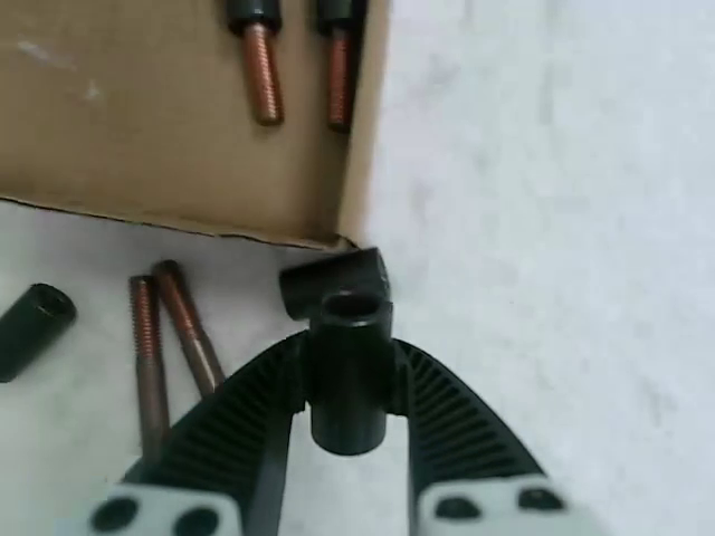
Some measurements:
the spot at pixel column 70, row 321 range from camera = 18 cm
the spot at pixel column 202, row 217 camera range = 17 cm
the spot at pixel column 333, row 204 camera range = 17 cm
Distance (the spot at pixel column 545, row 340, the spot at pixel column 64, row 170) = 18 cm
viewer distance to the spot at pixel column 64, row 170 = 18 cm
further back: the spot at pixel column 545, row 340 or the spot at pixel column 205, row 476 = The spot at pixel column 545, row 340
